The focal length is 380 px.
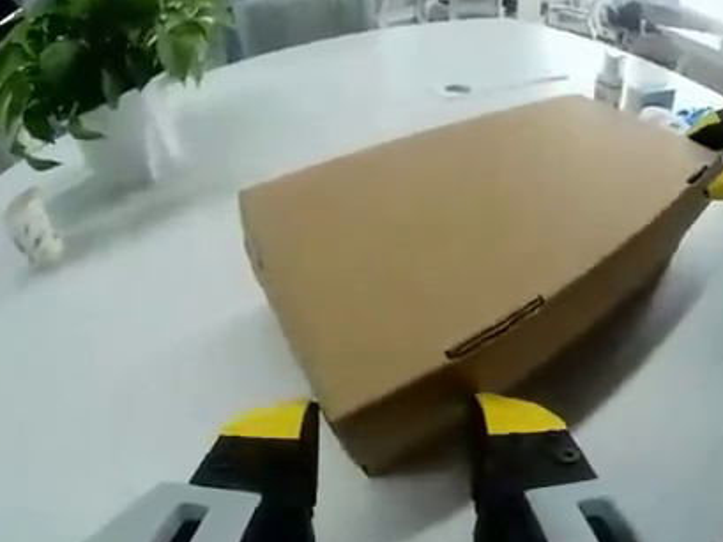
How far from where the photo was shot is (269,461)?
0.081m

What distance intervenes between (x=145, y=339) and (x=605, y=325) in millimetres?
336

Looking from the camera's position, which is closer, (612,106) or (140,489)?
(140,489)

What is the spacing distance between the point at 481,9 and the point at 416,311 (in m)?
3.173

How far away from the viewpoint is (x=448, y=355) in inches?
4.16

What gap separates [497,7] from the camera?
7.497ft

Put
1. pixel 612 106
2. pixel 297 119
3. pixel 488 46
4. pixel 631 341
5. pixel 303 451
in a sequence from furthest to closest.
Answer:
pixel 488 46 → pixel 297 119 → pixel 612 106 → pixel 631 341 → pixel 303 451

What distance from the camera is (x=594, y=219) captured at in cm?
13.8

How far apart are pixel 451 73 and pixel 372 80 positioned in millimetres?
143

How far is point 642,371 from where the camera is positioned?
185mm

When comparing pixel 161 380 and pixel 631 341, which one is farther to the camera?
pixel 161 380

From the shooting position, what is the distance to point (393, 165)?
185 millimetres

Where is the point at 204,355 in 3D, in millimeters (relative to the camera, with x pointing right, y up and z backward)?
(-110, -61, -241)

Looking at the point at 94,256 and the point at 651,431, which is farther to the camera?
the point at 94,256

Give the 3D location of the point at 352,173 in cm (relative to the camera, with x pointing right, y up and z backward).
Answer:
(-0.5, 4.9, -18.4)

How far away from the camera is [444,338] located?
4.33 inches

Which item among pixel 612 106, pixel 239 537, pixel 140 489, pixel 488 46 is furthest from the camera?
pixel 488 46

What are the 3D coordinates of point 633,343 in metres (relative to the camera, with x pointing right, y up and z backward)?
(0.181, -0.054, -0.200)

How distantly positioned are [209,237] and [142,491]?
23.1 centimetres

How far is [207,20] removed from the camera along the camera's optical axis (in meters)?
0.391

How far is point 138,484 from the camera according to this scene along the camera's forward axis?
176mm

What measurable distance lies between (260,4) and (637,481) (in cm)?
123.6

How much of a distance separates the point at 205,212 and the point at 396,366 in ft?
1.043
